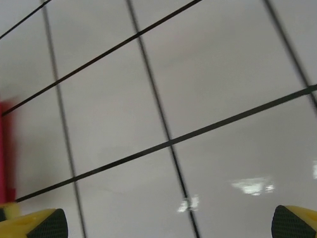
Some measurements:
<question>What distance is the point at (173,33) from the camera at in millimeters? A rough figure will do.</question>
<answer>205 millimeters</answer>
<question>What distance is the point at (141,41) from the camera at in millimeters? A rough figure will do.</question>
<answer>218 millimeters</answer>
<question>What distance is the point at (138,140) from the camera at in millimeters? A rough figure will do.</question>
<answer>203 millimeters</answer>
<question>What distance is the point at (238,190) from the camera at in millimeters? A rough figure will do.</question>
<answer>163 millimeters</answer>
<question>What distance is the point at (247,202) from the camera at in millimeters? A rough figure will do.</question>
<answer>159 millimeters</answer>
